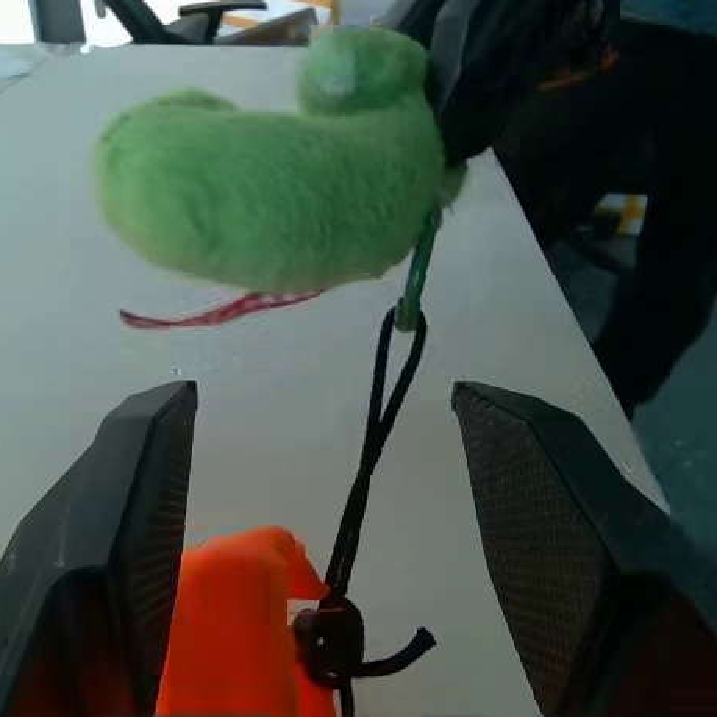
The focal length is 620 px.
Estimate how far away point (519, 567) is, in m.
0.077
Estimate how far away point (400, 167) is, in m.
0.107
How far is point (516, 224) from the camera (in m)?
0.347
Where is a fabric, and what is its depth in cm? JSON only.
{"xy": [310, 200], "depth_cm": 9.8}
